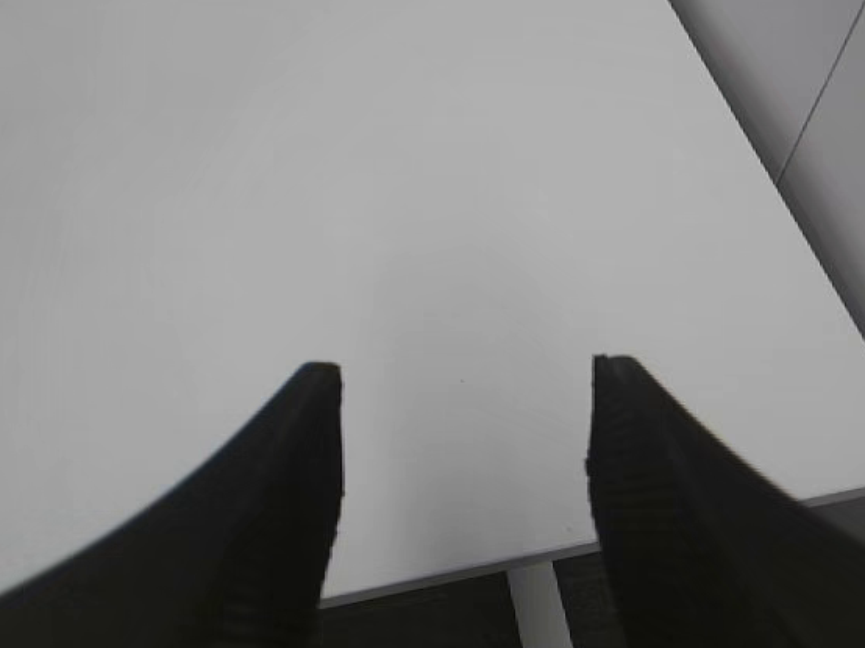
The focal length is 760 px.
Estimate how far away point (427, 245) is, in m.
0.422
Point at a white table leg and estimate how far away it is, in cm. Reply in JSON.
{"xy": [539, 614], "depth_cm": 102.1}
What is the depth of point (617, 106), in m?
0.489
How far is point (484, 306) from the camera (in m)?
0.401
